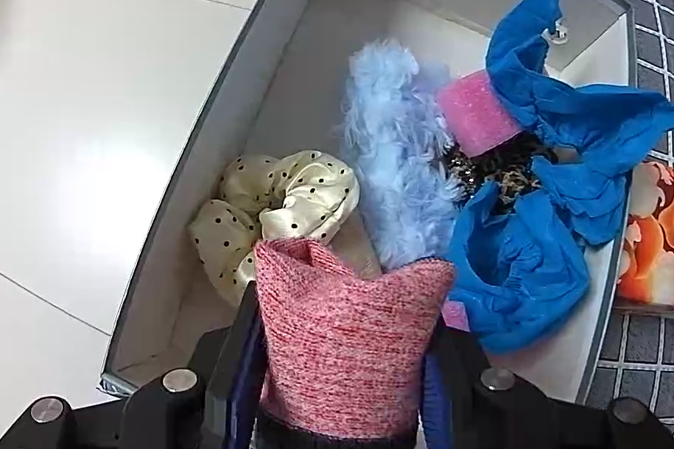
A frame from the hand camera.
1. how far is the white box at (230, 91) from the pink sponge at (477, 113) in real life
A: 262 millimetres
B: 129 millimetres
B
2. Could a parallel gripper set to 20 millimetres close around the pink sponge?
A: No
B: Yes
A
3. For this image, determine the depth of the white box.
A: 134 millimetres
B: 200 millimetres
C: 298 millimetres
D: 90 millimetres
B
